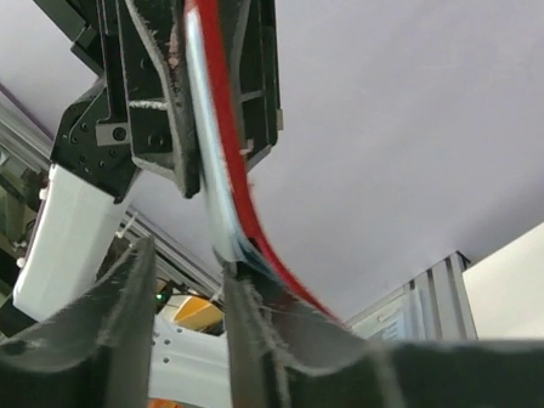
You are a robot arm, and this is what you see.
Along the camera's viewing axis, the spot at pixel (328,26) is 60.0 centimeters out.
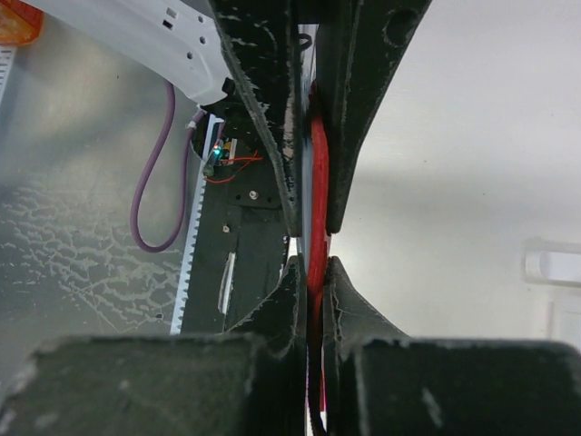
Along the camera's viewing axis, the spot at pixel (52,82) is 60.3 centimeters out.
